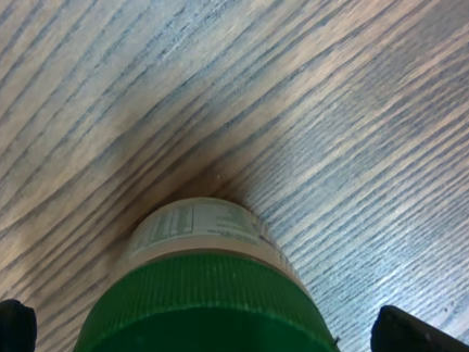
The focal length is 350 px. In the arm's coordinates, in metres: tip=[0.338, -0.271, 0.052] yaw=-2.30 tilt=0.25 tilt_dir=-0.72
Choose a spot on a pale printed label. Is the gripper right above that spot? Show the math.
Pale printed label: at (197, 222)
Where the gripper would land: (198, 247)
Gap right in the image ≈ 0.000 m
Gap up in the image ≈ 0.021 m
Image right, in the arm's axes = (cos(yaw), sin(yaw)) = (cos(-2.30), sin(-2.30)) = (-0.666, -0.746)
Image up, in the arm's axes = (-sin(yaw), cos(yaw)) = (0.746, -0.666)
Move = gap right × image right + gap up × image up = 0.000 × (-0.666, -0.746) + 0.021 × (0.746, -0.666) = (0.016, -0.014) m
New position = tip + move = (0.338, -0.271) + (0.016, -0.014) = (0.354, -0.285) m
Distance to move = √(0.016² + (-0.014)²) = 0.021 m
Lined up (within 0.02 m)? 0.021 ≥ 0.02, so no
